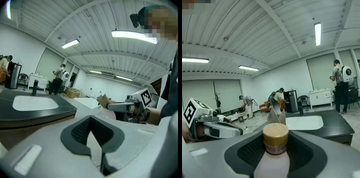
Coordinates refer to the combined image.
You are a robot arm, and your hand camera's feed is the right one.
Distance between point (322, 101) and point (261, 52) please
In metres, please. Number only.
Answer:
3.34
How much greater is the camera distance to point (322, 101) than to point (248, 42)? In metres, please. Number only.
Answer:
0.51
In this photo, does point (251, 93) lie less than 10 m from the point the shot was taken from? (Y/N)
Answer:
Y
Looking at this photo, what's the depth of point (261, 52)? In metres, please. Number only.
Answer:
2.84
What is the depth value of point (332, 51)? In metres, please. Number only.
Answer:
2.62
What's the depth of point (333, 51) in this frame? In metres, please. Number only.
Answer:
2.58
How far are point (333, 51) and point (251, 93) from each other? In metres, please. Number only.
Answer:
5.69
